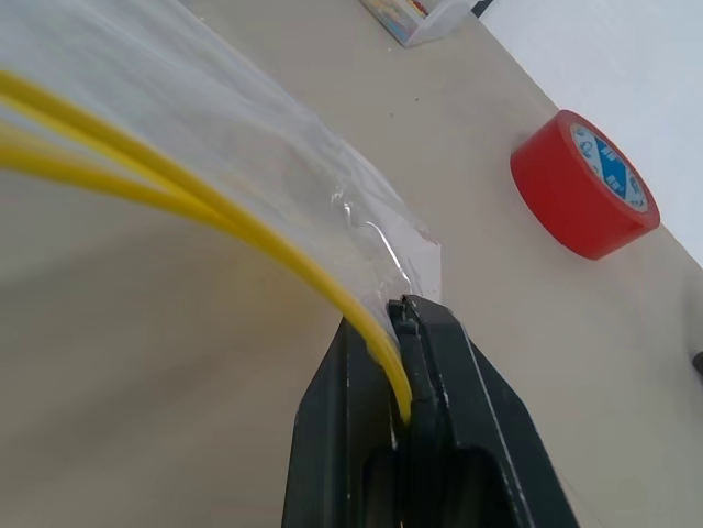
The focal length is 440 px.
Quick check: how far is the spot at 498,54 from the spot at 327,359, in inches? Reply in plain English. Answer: Roughly 19.9 in in a straight line.
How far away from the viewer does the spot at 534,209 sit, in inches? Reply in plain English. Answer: Roughly 12.3 in.
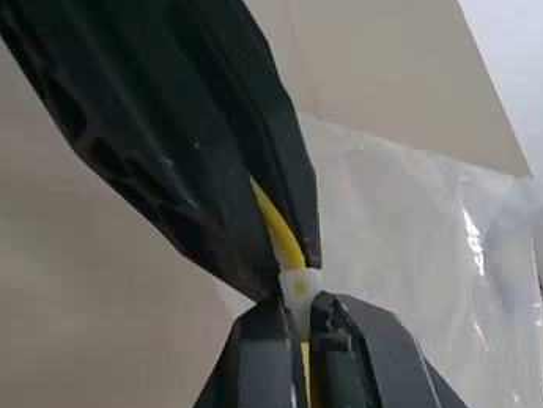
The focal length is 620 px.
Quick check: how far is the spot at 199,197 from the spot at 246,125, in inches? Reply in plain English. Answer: Roughly 0.6 in in a straight line.
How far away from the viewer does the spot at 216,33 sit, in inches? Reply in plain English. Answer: Roughly 4.0 in.
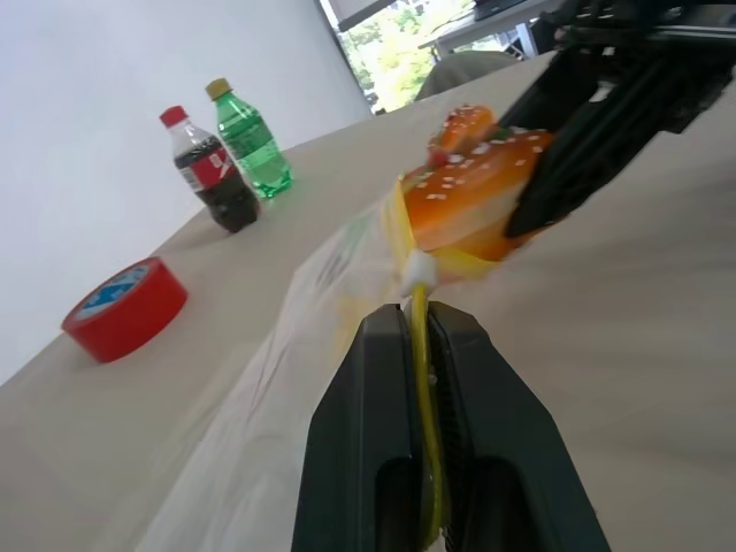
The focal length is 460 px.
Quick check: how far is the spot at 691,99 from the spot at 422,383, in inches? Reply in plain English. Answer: Roughly 6.0 in in a straight line.
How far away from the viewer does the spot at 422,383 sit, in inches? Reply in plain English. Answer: Roughly 3.1 in.
